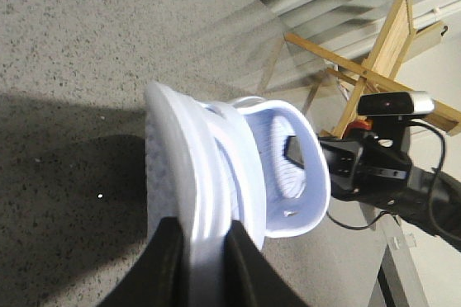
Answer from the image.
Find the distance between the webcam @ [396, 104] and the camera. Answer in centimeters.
41.8 cm.
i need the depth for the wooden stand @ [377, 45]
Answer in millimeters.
823 mm.
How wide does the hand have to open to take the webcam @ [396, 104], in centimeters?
2.5 cm.
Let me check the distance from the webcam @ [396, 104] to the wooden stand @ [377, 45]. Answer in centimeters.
45.8 cm.
